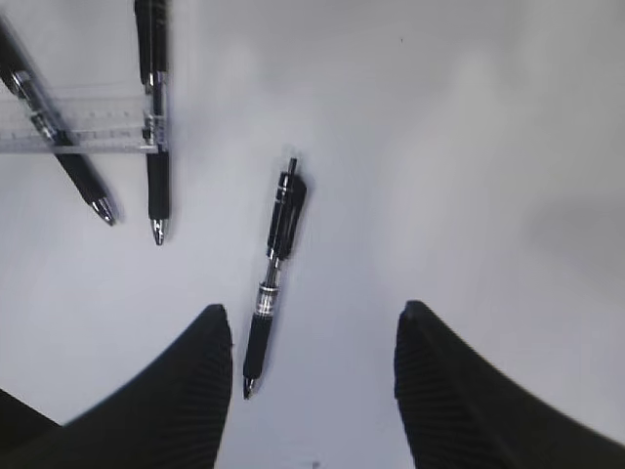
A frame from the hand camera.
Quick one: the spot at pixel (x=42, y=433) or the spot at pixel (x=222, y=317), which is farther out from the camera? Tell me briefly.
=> The spot at pixel (x=42, y=433) sits farther back.
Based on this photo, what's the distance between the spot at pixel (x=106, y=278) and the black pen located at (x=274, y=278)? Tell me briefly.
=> 10.2 cm or so.
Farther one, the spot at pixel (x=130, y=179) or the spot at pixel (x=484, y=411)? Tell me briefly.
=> The spot at pixel (x=130, y=179) sits farther back.
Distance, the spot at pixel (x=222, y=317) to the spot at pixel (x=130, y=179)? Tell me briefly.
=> About 19.2 cm, straight-line.
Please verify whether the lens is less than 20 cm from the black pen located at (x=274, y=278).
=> No
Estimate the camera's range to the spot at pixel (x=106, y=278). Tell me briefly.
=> The spot at pixel (x=106, y=278) sits about 28.8 cm away.
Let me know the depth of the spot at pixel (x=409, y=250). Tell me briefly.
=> Somewhere near 26.9 cm.
